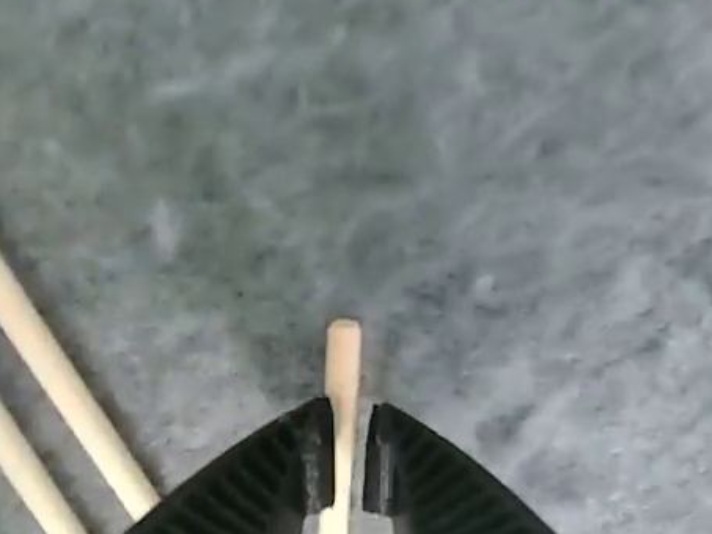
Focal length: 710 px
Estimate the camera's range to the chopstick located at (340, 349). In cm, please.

13.5 cm.

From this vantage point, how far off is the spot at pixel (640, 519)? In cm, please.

14.7 cm.

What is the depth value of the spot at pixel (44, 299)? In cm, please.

13.5 cm.

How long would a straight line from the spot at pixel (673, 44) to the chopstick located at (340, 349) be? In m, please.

0.079 m.

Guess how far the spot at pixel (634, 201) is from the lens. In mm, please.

130 mm.

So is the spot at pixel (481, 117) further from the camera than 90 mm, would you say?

Yes.

